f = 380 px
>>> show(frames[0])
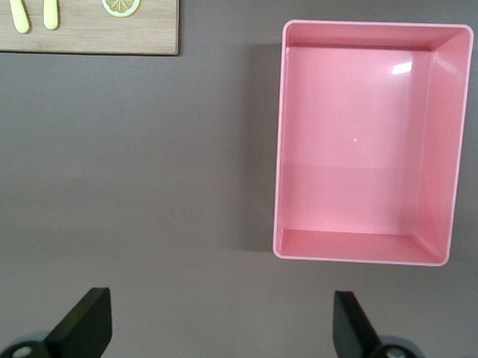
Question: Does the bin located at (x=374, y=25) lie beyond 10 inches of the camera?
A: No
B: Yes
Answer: B

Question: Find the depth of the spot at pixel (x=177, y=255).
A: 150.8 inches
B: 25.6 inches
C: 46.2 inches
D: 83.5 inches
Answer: B

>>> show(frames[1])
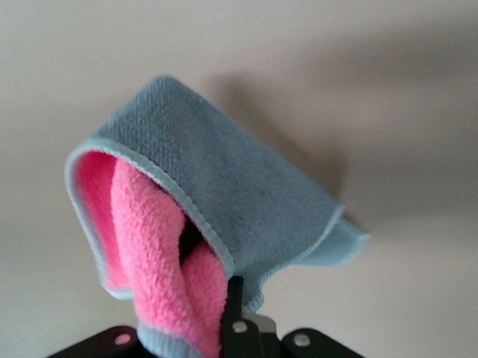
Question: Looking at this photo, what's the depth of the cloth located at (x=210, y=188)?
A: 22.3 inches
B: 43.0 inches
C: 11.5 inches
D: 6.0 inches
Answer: D

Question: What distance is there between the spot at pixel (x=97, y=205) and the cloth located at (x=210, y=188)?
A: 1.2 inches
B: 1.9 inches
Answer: B

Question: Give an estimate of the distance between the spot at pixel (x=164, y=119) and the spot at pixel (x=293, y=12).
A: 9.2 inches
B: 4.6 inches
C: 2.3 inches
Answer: B

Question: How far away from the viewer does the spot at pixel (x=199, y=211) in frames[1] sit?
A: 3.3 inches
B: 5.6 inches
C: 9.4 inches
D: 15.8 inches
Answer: B

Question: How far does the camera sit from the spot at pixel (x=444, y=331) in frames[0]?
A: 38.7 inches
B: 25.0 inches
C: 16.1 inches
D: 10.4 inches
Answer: B

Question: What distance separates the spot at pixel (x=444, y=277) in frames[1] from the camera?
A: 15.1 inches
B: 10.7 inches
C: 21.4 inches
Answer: B

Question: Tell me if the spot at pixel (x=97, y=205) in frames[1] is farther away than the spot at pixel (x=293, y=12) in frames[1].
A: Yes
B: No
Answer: B

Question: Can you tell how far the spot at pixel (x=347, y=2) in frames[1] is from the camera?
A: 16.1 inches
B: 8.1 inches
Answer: B

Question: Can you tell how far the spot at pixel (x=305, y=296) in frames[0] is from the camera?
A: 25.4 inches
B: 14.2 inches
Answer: A

